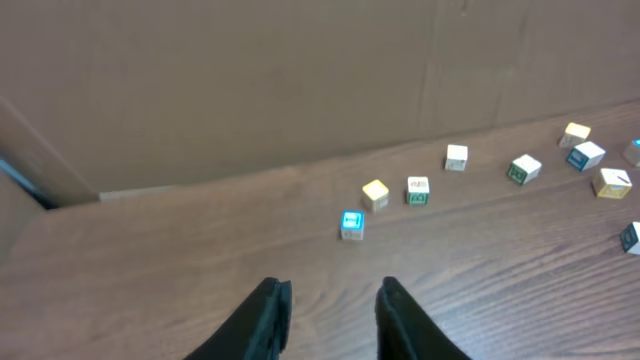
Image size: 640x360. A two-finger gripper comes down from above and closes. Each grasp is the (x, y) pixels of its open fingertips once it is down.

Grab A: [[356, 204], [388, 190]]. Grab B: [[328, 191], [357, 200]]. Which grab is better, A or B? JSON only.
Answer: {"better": "A", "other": "misses"}

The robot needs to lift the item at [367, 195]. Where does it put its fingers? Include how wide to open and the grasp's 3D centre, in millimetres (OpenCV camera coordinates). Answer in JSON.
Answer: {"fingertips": [[360, 207], [389, 193]], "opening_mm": 54, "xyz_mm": [85, 31, 512]}

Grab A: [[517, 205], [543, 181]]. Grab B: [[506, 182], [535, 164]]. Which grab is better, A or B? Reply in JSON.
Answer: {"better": "B", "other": "slips"}

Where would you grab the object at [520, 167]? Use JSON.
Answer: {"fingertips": [[497, 165], [547, 183]]}

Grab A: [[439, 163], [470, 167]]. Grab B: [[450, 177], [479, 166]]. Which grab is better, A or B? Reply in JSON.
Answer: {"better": "A", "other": "slips"}

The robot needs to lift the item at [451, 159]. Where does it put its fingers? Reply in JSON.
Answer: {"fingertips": [[439, 161], [470, 163]]}

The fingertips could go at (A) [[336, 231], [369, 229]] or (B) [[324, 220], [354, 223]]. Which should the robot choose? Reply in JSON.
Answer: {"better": "A", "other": "finger_hits_object"}

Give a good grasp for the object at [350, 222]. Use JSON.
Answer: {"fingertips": [[336, 228], [371, 230]]}

